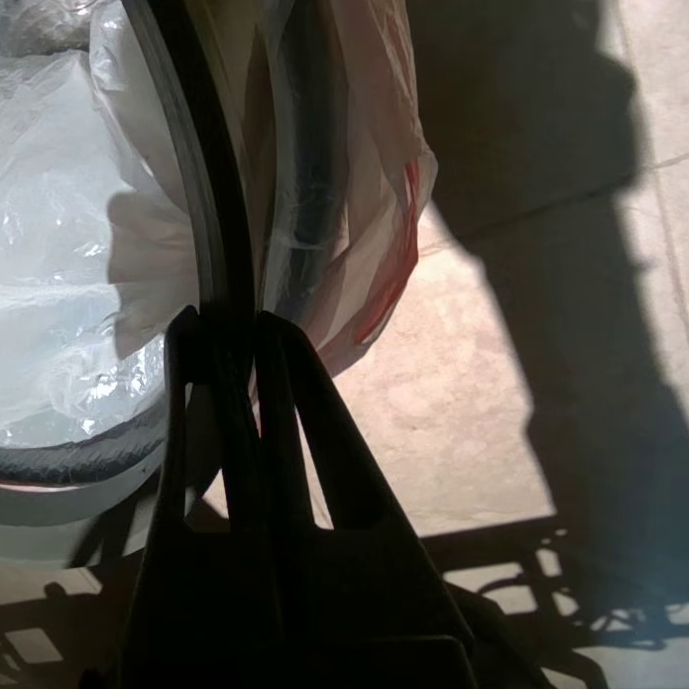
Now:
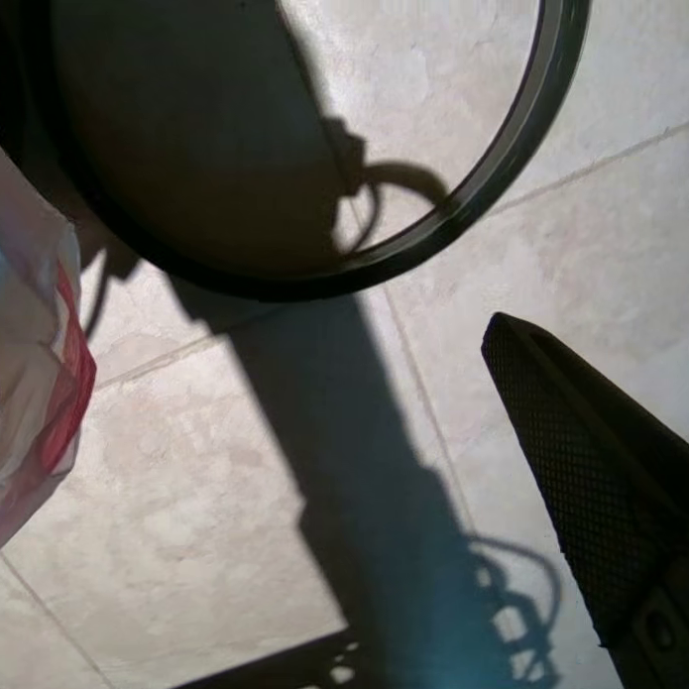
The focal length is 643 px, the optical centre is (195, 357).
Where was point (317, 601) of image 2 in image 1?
[533, 484]
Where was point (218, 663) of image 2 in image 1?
[431, 527]
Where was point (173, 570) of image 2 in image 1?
[406, 438]
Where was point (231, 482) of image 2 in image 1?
[473, 364]
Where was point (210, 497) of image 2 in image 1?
[451, 376]
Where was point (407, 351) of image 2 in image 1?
[671, 254]
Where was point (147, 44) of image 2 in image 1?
out of view
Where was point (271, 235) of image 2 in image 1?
[551, 138]
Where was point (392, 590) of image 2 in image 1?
[611, 484]
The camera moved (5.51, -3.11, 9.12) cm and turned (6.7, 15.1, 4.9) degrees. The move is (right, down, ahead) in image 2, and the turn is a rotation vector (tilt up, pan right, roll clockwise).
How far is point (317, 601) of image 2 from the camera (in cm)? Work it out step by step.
In image 1: (533, 484)
Lens distortion: small
With the camera's turn undone = (533, 484) rotated by (-6.7, -15.1, -4.9) degrees = (357, 527)
Parallax in y = 527 - 601 = -74 px
Pixels from centre = 527 - 357 = 170 px
Depth = (focal length × move down - pixels from centre × move ahead) / parallax = (643 × (-3.11) - 170 × 9.12) / (-74) = (-1999.73 - 1550.4) / (-74) = -3550.13 / (-74) = 48.0 cm
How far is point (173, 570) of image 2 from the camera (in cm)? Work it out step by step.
In image 1: (406, 438)
Lens distortion: small
With the camera's turn undone = (406, 438) rotated by (-6.7, -15.1, -4.9) degrees = (241, 499)
Parallax in y = 499 - 570 = -71 px
Pixels from centre = 499 - 357 = 142 px
Depth = (focal length × move down - pixels from centre × move ahead) / parallax = (643 × (-3.11) - 142 × 9.12) / (-71) = (-1999.73 - 1295.04) / (-71) = -3294.77 / (-71) = 46.4 cm
